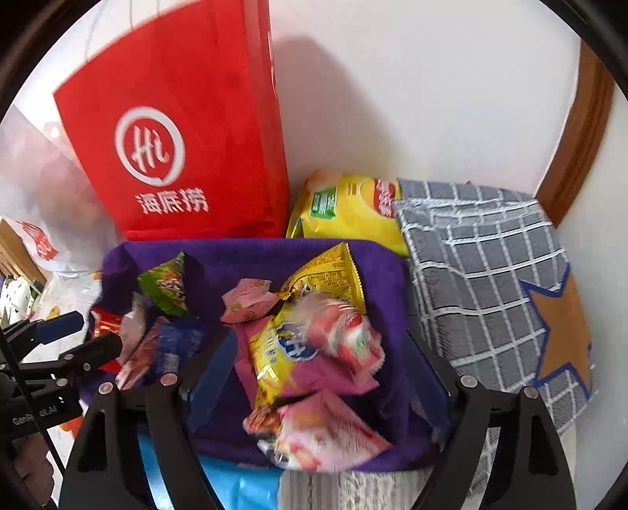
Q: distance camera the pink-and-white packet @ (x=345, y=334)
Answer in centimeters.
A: approx. 15.4 centimeters
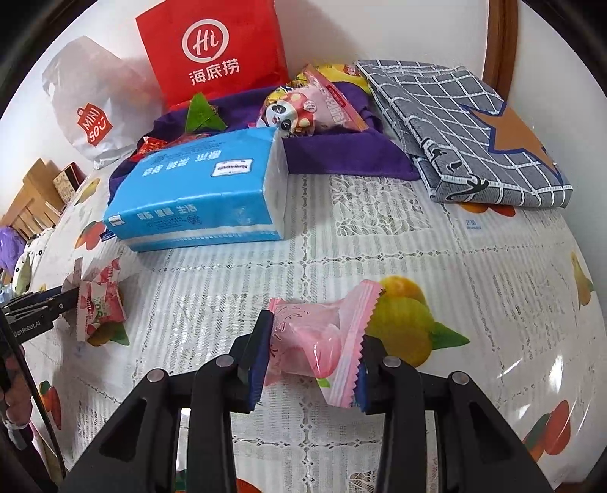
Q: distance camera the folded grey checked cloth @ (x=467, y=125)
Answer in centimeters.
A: approx. 22.5 centimeters
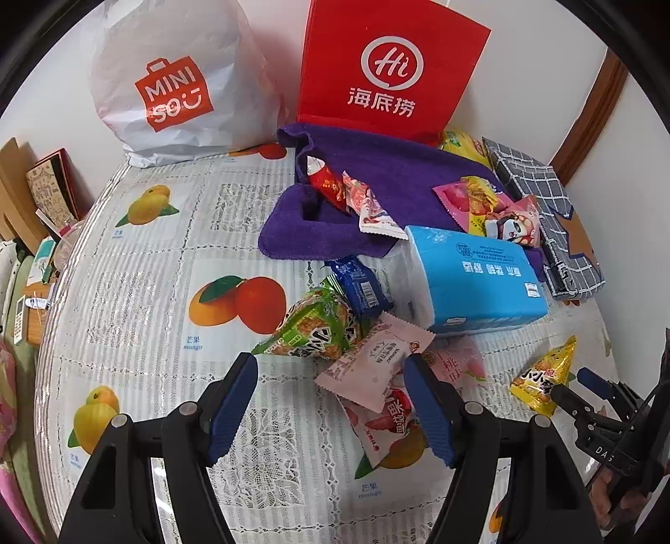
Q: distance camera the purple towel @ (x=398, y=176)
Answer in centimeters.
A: approx. 32.8 centimeters
